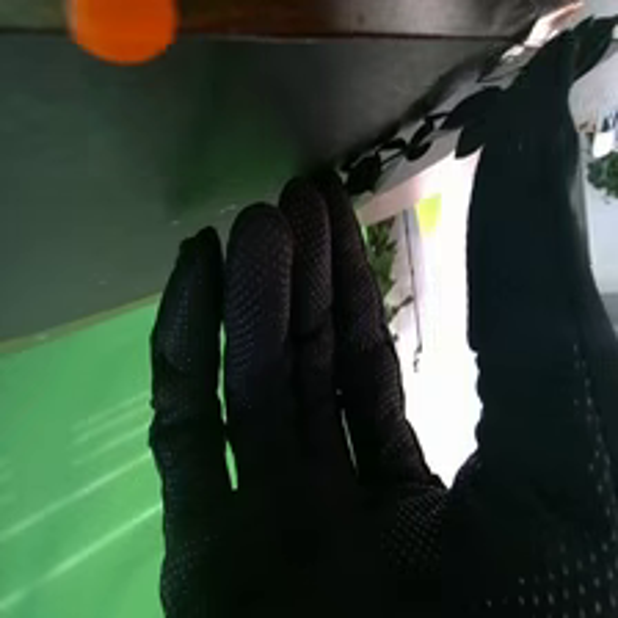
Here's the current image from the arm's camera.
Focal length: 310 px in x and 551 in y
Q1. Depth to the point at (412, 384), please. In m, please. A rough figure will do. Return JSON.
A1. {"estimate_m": 2.9}

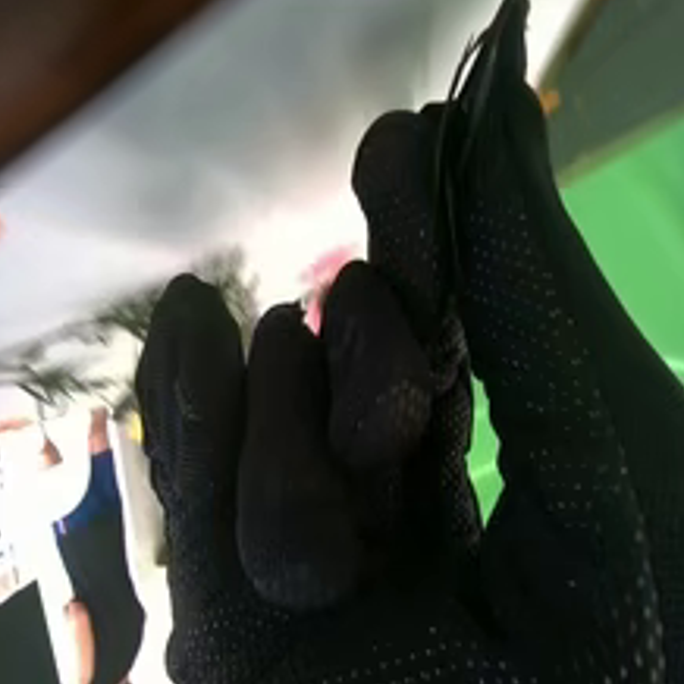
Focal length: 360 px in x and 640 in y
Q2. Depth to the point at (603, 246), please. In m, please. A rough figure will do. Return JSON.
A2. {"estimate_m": 1.1}

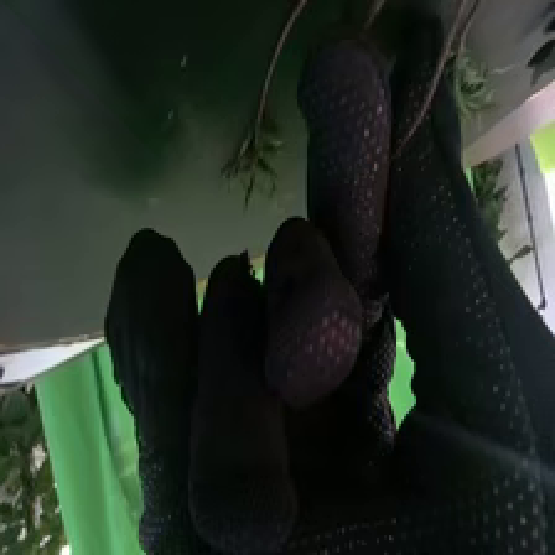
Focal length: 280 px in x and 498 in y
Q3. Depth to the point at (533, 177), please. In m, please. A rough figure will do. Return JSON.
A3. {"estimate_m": 2.3}

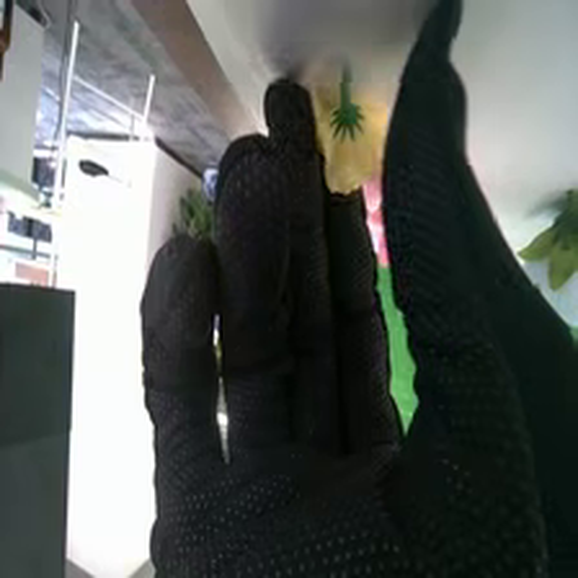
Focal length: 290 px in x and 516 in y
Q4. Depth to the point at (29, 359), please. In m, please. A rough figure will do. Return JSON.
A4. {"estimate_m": 0.5}

